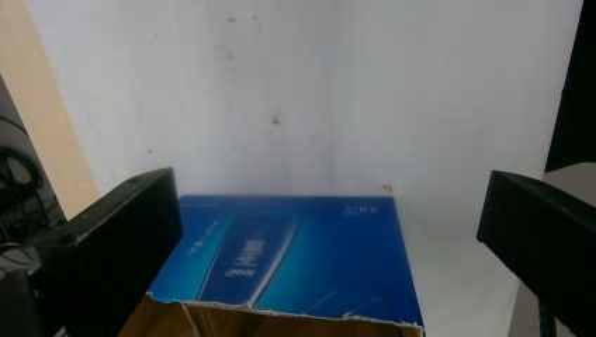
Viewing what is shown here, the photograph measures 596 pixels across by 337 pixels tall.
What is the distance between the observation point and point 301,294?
20.3cm

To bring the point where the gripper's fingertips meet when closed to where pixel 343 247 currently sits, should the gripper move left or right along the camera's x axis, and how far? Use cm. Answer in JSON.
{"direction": "right", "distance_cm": 2.7}

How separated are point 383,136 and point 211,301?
0.689 ft

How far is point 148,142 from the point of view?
1.141 feet

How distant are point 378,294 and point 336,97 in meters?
0.178

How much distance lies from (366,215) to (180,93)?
227mm

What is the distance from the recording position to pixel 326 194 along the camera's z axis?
0.336 metres

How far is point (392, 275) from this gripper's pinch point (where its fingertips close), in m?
0.135

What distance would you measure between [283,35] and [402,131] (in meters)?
0.145

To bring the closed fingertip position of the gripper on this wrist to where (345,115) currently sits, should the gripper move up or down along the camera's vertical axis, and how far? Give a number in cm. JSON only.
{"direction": "up", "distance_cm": 5.9}

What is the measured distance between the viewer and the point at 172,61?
0.306m

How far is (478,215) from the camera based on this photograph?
31.8 centimetres

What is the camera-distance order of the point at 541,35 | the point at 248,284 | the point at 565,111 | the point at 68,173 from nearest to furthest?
the point at 248,284 → the point at 541,35 → the point at 565,111 → the point at 68,173

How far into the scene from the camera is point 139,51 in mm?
308

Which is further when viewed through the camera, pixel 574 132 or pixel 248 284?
pixel 574 132

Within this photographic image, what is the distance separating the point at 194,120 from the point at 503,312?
42.3cm

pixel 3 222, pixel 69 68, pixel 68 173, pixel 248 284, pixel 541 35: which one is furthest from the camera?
pixel 3 222

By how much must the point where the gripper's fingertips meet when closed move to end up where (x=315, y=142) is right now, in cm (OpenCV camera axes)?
(0.8, -3.5, 20.1)

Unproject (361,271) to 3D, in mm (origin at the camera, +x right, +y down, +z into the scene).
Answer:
(46, 75, 220)

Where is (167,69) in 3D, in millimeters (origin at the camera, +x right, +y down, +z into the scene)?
(-133, -102, 310)

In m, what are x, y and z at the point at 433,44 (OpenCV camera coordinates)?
(0.117, -0.108, 0.262)

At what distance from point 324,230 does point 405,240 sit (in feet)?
0.405

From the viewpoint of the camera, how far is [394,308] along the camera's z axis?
0.616 ft

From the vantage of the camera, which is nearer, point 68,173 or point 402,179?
point 402,179

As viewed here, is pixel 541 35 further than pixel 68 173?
No

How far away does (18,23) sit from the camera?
1.044 feet

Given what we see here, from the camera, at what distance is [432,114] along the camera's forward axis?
285 millimetres
